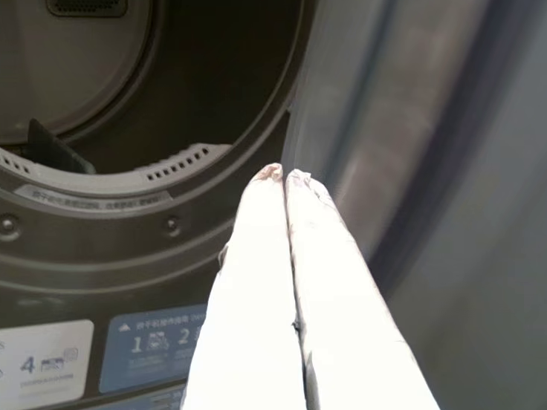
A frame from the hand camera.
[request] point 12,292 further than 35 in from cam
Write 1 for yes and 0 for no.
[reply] 0
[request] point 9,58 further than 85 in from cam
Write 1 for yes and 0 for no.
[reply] 0
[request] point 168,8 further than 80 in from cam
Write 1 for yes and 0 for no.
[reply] 0
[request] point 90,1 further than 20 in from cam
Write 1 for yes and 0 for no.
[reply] 1
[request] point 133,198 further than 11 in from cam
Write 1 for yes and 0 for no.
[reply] 1
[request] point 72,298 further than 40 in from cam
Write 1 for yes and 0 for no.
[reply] 0
